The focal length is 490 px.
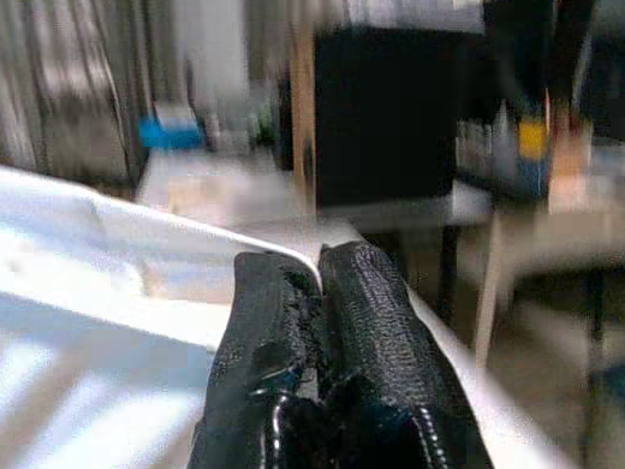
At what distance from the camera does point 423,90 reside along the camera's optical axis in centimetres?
88.5

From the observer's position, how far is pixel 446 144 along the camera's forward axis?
921mm

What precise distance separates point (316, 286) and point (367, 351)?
1.7cm

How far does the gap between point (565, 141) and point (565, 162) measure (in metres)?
0.044

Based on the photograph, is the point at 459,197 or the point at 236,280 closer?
the point at 236,280

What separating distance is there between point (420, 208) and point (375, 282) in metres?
0.886

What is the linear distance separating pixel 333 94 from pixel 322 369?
84.3 cm

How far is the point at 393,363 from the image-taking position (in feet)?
0.200

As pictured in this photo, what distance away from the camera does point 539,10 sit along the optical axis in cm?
100.8

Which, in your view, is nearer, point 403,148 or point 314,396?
point 314,396

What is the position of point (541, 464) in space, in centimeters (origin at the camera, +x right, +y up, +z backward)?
(17.0, -17.2, -37.5)

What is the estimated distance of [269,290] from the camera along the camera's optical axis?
0.071 meters

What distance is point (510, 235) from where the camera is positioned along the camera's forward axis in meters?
0.980

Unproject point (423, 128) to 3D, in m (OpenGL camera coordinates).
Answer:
(0.203, 0.195, -0.903)

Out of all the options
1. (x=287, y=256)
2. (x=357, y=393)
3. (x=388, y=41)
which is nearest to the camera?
(x=357, y=393)

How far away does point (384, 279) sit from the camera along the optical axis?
0.250 ft

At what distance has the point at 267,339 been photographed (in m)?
0.063

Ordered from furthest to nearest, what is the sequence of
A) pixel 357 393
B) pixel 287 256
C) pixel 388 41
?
1. pixel 388 41
2. pixel 287 256
3. pixel 357 393

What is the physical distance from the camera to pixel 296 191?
107.6 cm

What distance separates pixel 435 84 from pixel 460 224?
0.286 m

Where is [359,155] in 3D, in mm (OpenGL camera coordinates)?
(86, 144, -896)
